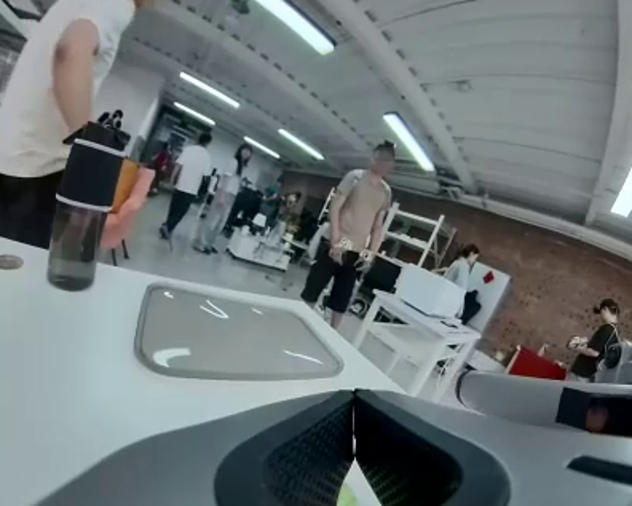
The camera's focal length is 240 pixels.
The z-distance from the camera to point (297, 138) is 491 cm.
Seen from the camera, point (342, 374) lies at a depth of 44 cm.
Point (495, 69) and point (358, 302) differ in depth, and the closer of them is point (495, 69).
